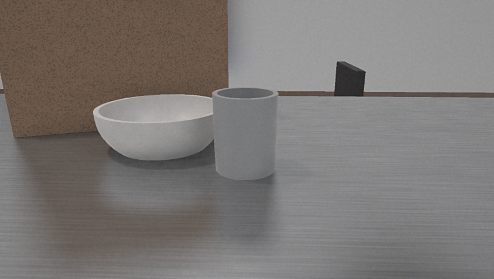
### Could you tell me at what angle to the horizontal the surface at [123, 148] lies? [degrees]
58°

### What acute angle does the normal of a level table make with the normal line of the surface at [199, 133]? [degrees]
75°

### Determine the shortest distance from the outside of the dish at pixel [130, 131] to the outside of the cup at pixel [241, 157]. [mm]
14 mm

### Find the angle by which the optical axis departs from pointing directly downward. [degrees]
72°

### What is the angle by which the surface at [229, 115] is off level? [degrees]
90°

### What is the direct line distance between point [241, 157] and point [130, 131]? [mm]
88 mm

